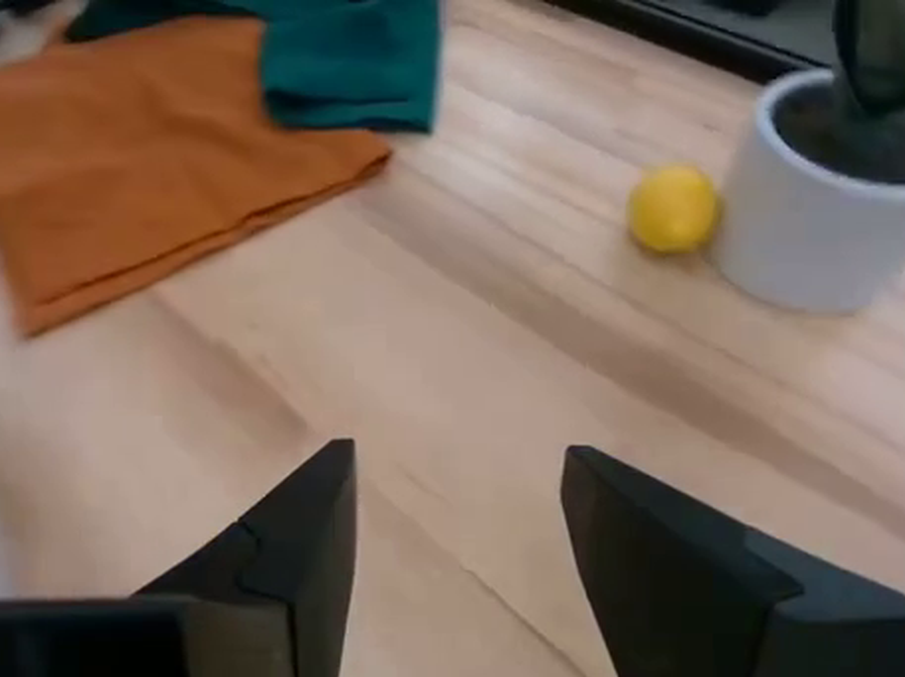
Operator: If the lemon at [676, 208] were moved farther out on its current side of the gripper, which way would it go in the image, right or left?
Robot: right
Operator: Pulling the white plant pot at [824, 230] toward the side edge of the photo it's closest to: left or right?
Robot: right
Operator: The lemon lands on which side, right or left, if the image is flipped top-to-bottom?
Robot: right
